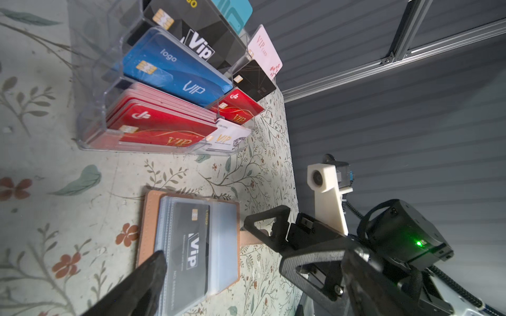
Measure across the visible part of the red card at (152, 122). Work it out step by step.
Actual size ≈ 8.7 cm
Endpoints: (110, 118), (216, 128)
Size in the image = sqrt((216 - 110)^2 + (128 - 118)^2) = 106 px
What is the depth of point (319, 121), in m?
0.784
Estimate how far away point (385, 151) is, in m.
0.668
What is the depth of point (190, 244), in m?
0.179
